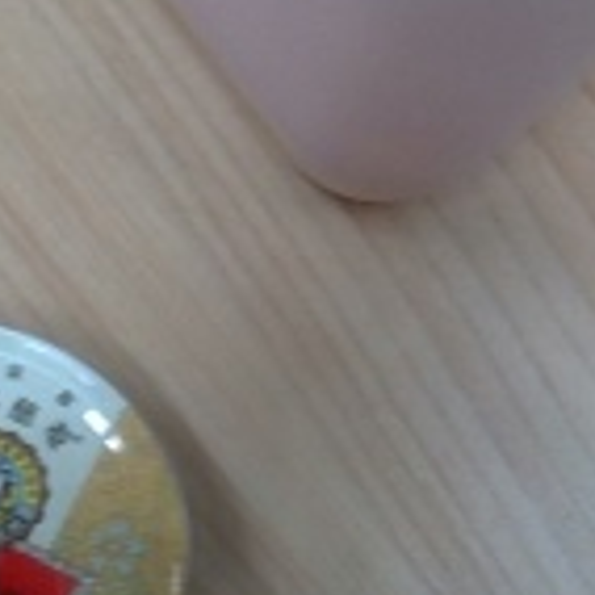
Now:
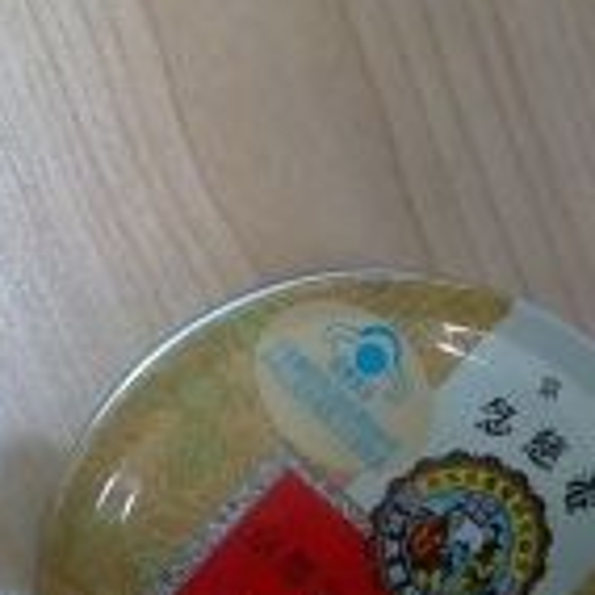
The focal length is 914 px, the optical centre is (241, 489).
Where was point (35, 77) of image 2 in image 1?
out of view
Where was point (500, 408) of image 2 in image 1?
out of view
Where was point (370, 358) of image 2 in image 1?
out of view
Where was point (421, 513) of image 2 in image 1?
out of view
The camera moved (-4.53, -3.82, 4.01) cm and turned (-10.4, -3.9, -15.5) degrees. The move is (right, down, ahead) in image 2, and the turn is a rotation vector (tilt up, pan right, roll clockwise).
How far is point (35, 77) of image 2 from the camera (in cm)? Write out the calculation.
Same point in image 1: out of view, so can't triangulate
Depth ≈ 10.4 cm
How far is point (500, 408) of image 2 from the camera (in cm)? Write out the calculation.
Same point in image 1: out of view, so can't triangulate
Depth ≈ 9.0 cm
